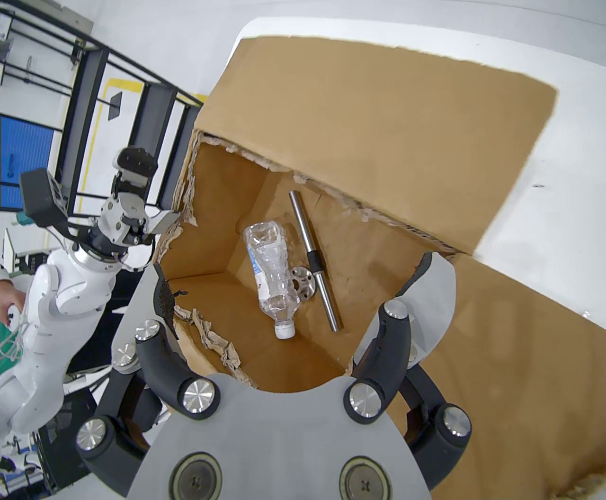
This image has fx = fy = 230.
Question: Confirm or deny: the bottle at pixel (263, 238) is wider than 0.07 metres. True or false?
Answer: false

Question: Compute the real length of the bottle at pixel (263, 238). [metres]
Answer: 0.175 metres

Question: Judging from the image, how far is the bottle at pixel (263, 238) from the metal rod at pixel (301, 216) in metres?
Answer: 0.068 metres

